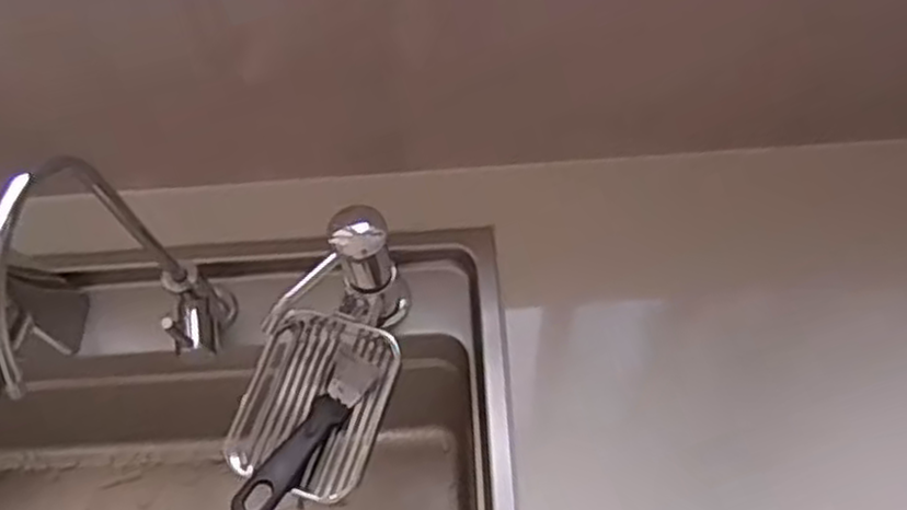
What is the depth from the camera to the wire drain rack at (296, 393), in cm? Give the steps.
Opposite edges: (335, 313), (270, 497)
Physical size across the line of sight ≈ 12.9 cm
Size in the image = √((335 - 270)² + (497 - 313)²) = 195 px
Focal length ≈ 840 px
Depth = focal length · physical size / size in the image = 840 · 12.9 / 195 = 55.6 cm
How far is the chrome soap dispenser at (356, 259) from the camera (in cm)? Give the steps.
Opposite edges: (272, 307), (410, 306)
Physical size across the line of sight ≈ 9.5 cm
Size in the image = √((410 - 272)² + (307 - 306)²) = 138 px
Depth = focal length · physical size / size in the image = 840 · 9.5 / 138 = 57.8 cm
